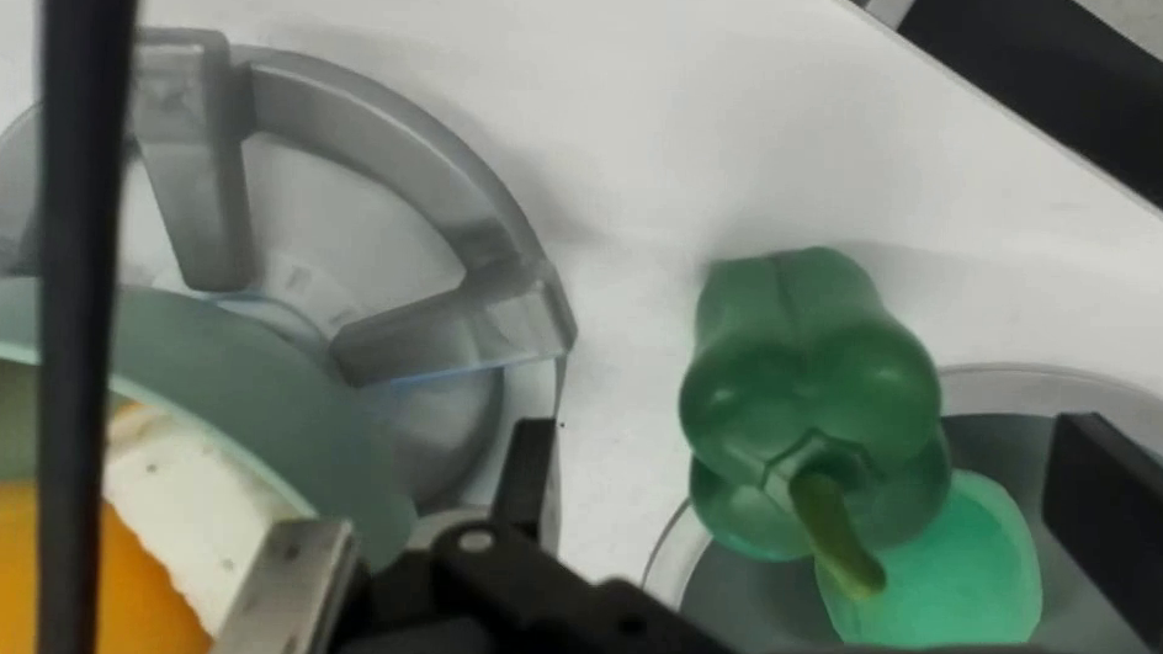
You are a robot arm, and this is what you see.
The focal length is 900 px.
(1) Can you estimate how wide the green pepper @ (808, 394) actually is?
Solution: approx. 41 millimeters
